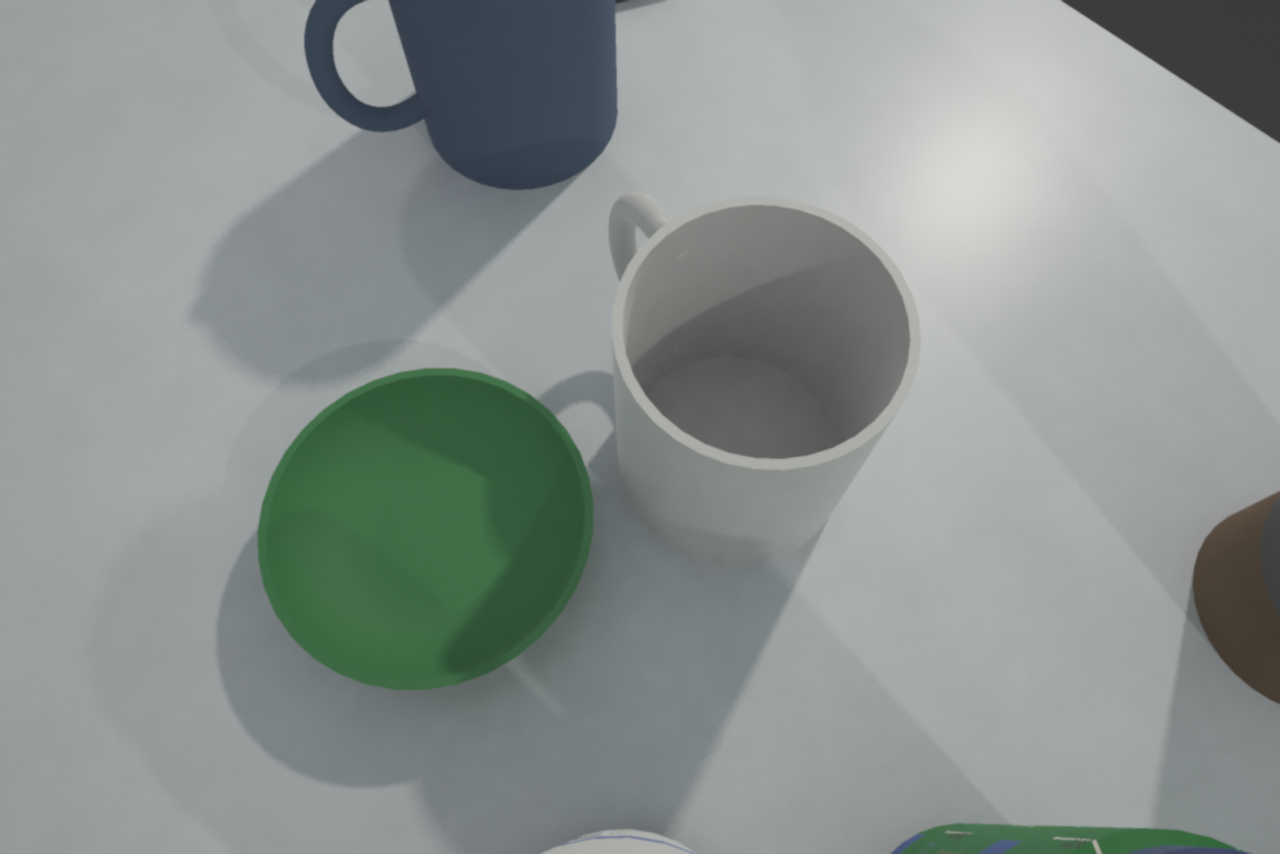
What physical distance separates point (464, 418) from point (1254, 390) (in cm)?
30.8

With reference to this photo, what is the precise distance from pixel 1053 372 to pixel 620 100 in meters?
0.219

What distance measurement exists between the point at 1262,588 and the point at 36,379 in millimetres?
447

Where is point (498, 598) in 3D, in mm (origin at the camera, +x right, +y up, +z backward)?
(-50, -61, -331)

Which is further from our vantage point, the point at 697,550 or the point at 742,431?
the point at 742,431

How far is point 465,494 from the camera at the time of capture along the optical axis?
34.7 cm

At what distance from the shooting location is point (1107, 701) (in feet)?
1.061

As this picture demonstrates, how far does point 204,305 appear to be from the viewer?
381mm

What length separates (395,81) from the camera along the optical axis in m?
0.426

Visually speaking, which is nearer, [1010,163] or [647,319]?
[647,319]

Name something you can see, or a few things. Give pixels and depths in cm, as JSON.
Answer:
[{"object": "bowl", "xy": [425, 528], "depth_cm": 34.1}]

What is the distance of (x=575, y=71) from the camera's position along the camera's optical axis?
353mm

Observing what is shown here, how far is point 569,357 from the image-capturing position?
37.3 centimetres

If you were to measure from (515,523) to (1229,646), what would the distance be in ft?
0.827

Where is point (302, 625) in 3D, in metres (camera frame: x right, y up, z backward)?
(-0.111, -0.065, -0.308)

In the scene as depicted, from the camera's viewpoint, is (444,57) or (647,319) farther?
(444,57)

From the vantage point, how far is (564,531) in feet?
1.086

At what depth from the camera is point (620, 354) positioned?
25.8cm
